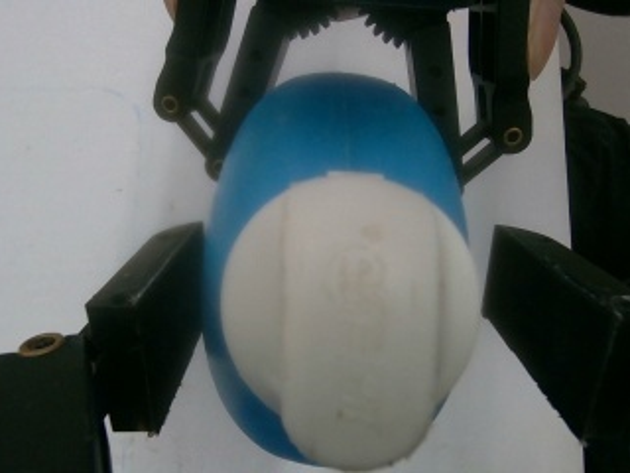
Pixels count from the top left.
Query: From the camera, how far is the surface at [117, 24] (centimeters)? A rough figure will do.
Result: 31 centimeters
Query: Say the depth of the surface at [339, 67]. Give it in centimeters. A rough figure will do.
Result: 31 centimeters
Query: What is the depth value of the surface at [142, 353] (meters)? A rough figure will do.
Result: 0.07 meters
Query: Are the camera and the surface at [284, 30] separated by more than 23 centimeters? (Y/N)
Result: N
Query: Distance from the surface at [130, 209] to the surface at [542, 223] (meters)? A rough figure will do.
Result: 0.29 meters
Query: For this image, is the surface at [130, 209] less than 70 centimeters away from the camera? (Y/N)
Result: Y
